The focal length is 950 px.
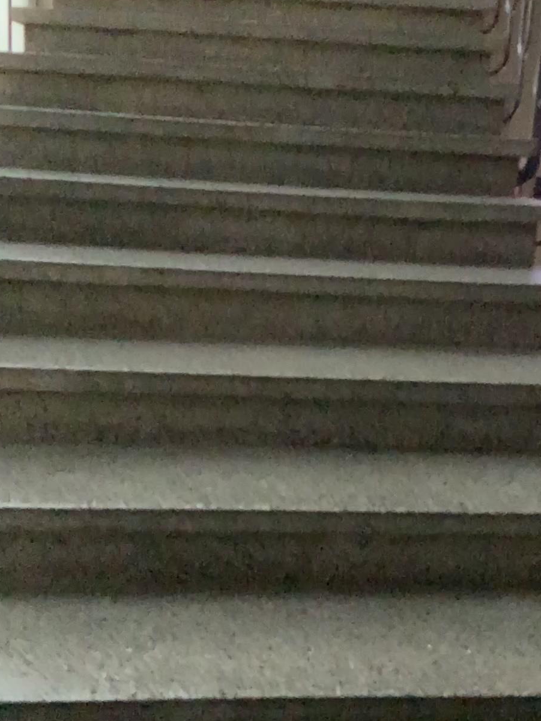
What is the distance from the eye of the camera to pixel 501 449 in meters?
1.91

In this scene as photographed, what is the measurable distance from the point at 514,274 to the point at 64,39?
1.77 metres

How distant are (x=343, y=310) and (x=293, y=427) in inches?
15.4

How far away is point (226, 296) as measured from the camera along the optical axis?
217 centimetres

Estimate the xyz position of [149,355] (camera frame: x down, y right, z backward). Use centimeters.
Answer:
(-1, -24, -190)

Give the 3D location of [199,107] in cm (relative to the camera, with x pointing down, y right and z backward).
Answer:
(-74, -21, -281)

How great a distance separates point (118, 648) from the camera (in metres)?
1.43

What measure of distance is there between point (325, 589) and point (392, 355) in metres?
0.64

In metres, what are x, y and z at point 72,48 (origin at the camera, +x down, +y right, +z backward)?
(-1.00, -0.63, -3.10)

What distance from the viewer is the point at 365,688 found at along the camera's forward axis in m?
1.35

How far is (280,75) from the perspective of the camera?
9.72ft

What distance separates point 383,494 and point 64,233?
111cm

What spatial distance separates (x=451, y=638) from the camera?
1489mm

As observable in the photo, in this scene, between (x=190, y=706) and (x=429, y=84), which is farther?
(x=429, y=84)

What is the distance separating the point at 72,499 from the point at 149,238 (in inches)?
35.8

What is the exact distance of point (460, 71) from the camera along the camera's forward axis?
3001 millimetres

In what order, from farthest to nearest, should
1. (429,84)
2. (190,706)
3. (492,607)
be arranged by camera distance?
(429,84) → (492,607) → (190,706)

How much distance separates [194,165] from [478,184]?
0.79 meters

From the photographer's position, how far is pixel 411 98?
9.40 ft

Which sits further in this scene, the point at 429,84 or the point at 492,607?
the point at 429,84

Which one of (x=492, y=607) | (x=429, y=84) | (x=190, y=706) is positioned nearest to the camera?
(x=190, y=706)

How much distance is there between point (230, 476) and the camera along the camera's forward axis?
1709 millimetres
